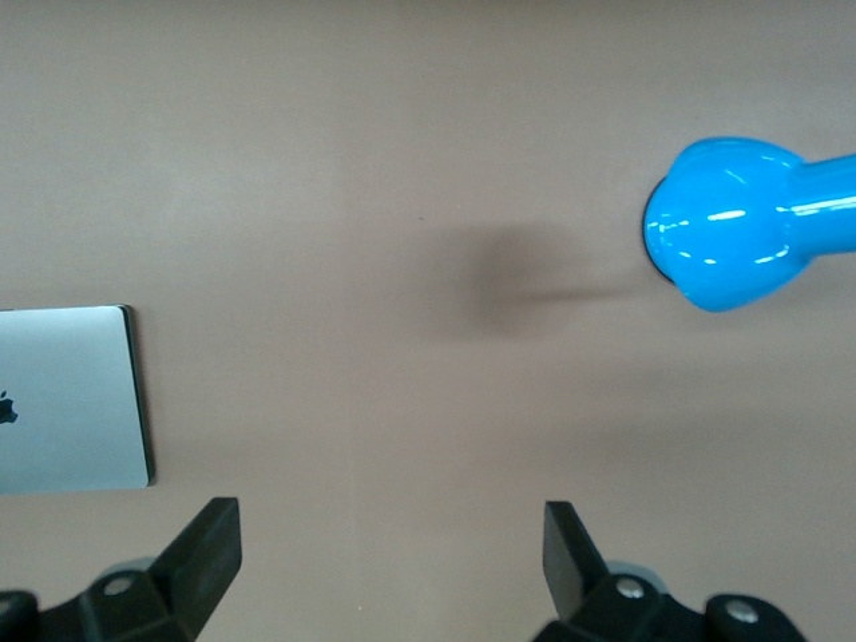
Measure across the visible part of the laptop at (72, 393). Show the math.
Physical span ≈ 21.1 cm
Endpoints: (69, 307), (77, 490)
Apparent span = √((77 - 69)² + (490 - 307)²) = 183 px
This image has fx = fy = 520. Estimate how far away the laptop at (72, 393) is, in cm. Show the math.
Depth = focal length × physical span / apparent span = 520 × 21.1 / 183 = 60.0 cm
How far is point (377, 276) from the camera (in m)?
0.568
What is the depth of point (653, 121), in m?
0.547
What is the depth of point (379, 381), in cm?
58.3
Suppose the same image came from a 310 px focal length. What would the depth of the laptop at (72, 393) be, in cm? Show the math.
Depth = focal length × physical span / apparent span = 310 × 21.1 / 183 = 35.7 cm
